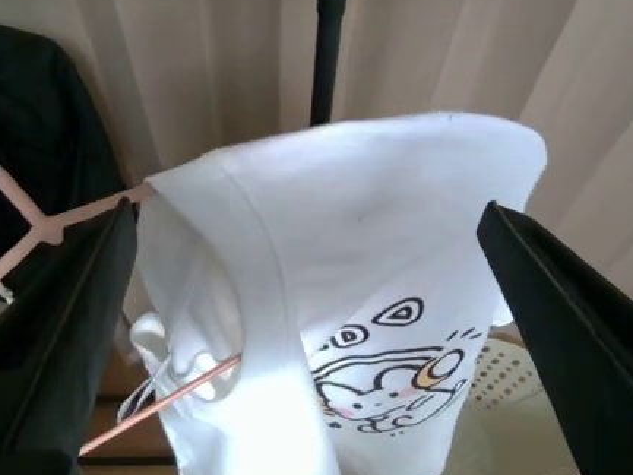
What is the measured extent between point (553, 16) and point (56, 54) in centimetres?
66.0

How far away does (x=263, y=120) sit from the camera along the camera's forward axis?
0.785 m

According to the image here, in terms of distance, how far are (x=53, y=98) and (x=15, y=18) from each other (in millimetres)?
138

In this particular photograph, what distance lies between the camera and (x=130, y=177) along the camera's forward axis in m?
0.836

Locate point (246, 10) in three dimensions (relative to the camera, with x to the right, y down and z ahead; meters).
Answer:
(-0.096, -0.310, 0.644)

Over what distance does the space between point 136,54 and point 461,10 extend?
452 millimetres

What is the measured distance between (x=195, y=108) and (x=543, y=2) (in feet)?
1.738

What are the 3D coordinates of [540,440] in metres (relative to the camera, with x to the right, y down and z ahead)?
(0.510, 0.466, 1.129)

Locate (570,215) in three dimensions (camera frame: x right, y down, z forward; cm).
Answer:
(52.7, -4.6, 103.7)

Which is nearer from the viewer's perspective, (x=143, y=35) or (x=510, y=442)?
(x=143, y=35)

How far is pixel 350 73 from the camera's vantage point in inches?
29.62

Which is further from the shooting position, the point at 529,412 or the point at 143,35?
the point at 529,412

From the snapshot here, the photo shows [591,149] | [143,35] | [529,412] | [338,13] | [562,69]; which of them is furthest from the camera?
[529,412]

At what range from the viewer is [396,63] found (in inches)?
28.91

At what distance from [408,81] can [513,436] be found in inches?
36.89

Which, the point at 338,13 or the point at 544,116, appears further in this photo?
the point at 544,116

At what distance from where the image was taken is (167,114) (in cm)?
75.4

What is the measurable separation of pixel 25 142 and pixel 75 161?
0.079 metres

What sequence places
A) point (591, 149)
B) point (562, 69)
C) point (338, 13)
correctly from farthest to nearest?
1. point (591, 149)
2. point (562, 69)
3. point (338, 13)

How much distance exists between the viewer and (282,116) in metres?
0.763

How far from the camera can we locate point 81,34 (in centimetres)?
63.8

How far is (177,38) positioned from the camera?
0.677 m

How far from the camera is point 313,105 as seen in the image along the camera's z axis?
0.451 metres
